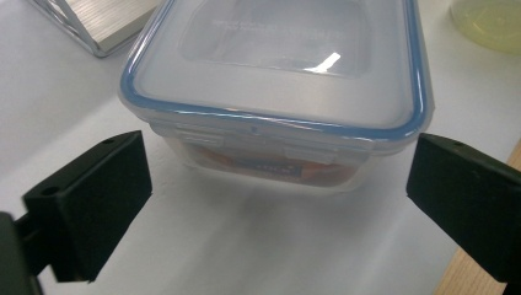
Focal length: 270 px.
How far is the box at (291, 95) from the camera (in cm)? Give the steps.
Physical span ≈ 12.6 cm
Edges: (121, 95), (433, 95)
Span in the image = 433 - 121 = 312 px
Depth = focal length × physical span / span in the image = 270 × 12.6 / 312 = 10.9 cm
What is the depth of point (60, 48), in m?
0.222
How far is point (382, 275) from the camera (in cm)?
13.0
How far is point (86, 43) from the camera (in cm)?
20.9
